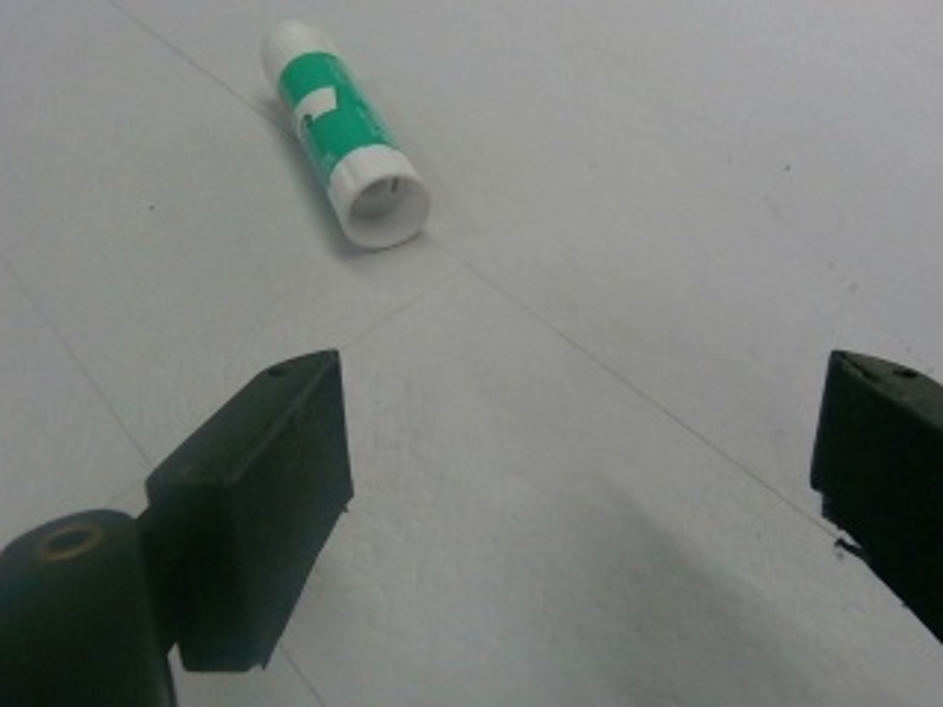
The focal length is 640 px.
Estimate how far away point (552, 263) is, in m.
0.180
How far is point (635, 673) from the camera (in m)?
0.116
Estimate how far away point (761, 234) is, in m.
0.189
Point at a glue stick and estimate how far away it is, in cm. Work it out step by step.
Location: (346, 134)
Opposite edges: (306, 150), (376, 117)
Size in the image = √((376 - 306)² + (150 - 117)²) = 77 px
Actual size ≈ 2.2 cm
Depth = focal length × actual size / size in the image = 640 × 2.2 / 77 = 18.3 cm
